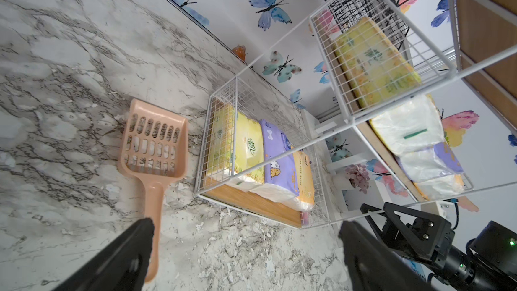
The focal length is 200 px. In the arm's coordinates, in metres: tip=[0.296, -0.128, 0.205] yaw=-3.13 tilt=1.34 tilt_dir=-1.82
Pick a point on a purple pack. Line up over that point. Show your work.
Purple pack: pixel (280, 189)
Where the gripper would land: (99, 273)
Error right in the picture ≈ 0.219 m
Error up in the picture ≈ 0.128 m
Picture right, in the arm's axes = (cos(yaw), sin(yaw)) = (cos(-3.13), sin(-3.13)) = (-1.000, -0.012)
Picture up, in the arm's axes = (-sin(yaw), cos(yaw)) = (0.012, -1.000)
Move = error right * picture right + error up * picture up = 0.219 * (-1.000, -0.012) + 0.128 * (0.012, -1.000) = (-0.217, -0.131) m
Target = tip + move = (0.296, -0.128) + (-0.217, -0.131) = (0.079, -0.259) m
Length of the move = sqrt((-0.217)^2 + (-0.131)^2) = 0.253 m
Lined up before moving (within 0.02 m)? 0.253 >= 0.02, so no
